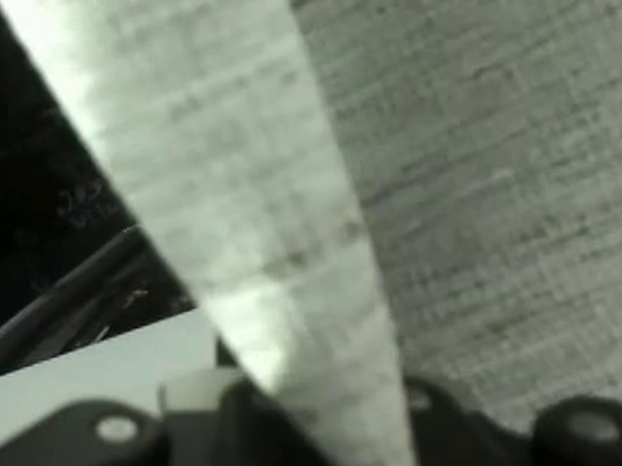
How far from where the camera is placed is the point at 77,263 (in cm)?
162.1

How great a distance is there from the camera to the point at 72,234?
1.61 m

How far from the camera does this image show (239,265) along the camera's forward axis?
0.406 feet

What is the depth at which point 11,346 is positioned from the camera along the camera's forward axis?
5.498 feet

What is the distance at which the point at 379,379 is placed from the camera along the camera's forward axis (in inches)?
5.13

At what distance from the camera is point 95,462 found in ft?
0.37

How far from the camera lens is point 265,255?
0.12m

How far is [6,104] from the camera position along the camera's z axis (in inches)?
62.40

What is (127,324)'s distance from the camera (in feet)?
5.37
